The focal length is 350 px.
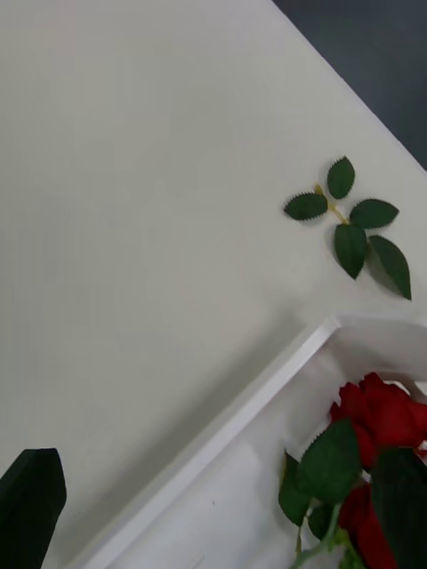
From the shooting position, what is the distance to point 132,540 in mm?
273

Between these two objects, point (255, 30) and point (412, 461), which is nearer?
point (412, 461)

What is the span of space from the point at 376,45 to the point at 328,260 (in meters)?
1.305

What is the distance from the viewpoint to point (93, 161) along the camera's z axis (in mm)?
337

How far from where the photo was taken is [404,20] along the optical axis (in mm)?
1274

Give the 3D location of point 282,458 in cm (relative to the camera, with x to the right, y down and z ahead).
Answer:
(6.4, 15.0, 30.1)

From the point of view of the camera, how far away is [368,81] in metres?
1.203

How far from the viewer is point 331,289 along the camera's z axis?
13.67 inches

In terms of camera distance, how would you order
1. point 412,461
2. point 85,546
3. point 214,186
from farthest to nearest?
1. point 214,186
2. point 85,546
3. point 412,461

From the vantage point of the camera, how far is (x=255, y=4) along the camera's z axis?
39.7 cm

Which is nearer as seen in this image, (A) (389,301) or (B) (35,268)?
(B) (35,268)

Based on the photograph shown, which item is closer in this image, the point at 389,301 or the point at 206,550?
the point at 206,550

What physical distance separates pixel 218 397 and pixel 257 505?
0.093m

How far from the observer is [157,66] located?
36.5 cm

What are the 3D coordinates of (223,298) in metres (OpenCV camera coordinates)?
(0.014, 0.012, 0.330)

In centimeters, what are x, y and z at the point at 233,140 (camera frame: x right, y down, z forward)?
(2.6, -15.0, 36.2)

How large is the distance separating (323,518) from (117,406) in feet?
0.619

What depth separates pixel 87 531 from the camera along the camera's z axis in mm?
280

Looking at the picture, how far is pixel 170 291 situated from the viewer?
0.325 metres

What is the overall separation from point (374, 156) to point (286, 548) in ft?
1.288

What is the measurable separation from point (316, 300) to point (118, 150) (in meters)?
0.243

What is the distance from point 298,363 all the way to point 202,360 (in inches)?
3.34

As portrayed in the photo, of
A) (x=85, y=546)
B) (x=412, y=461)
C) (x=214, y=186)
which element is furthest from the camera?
(x=214, y=186)
